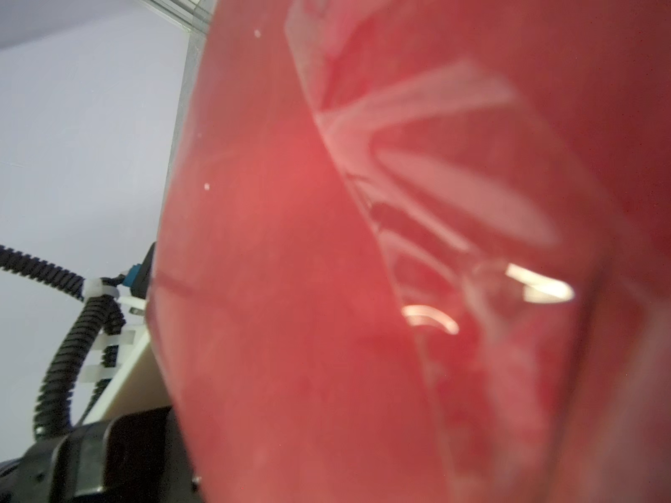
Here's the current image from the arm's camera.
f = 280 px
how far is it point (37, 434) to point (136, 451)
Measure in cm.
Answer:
4.1 cm
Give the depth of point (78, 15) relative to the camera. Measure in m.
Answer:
0.471 m
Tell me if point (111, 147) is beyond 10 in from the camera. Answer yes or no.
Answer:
yes
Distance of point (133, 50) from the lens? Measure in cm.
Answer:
51.1 cm
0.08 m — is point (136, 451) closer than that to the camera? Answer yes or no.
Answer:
no
